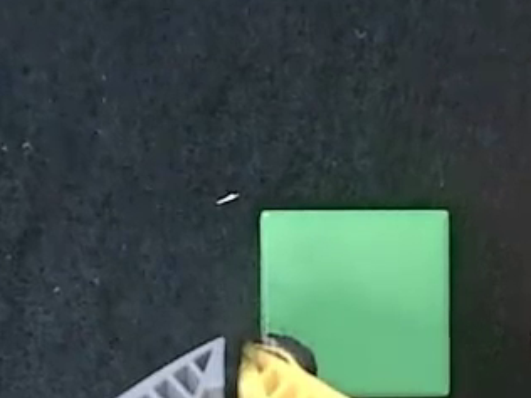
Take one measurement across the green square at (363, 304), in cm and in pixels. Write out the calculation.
Real size ≈ 3.5 cm
Opposite edges: (261, 304), (449, 304)
Size in the image = 449 - 261 = 188 px
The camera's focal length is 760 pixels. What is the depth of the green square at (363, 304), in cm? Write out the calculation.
Depth = focal length * real size / size in the image = 760 * 3.5 / 188 = 14.1 cm
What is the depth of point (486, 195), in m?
0.15
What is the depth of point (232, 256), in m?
0.15
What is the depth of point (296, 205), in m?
0.15
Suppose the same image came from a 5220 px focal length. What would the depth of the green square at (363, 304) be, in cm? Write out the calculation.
Depth = focal length * real size / size in the image = 5220 * 3.5 / 188 = 97.2 cm
